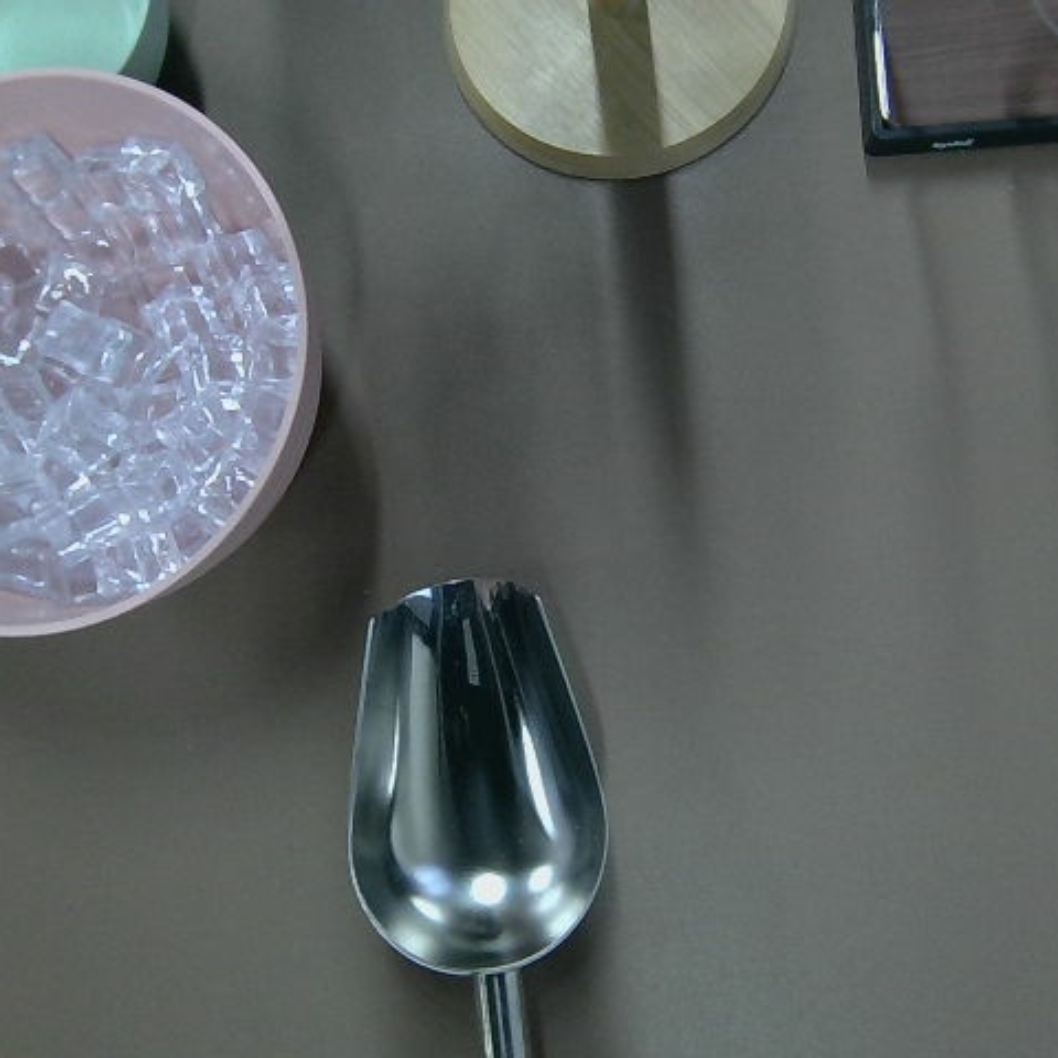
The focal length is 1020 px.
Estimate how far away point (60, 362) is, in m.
0.40
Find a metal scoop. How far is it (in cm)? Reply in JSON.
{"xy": [477, 836], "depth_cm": 38.9}
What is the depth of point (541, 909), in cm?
37.7
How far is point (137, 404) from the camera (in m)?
0.39
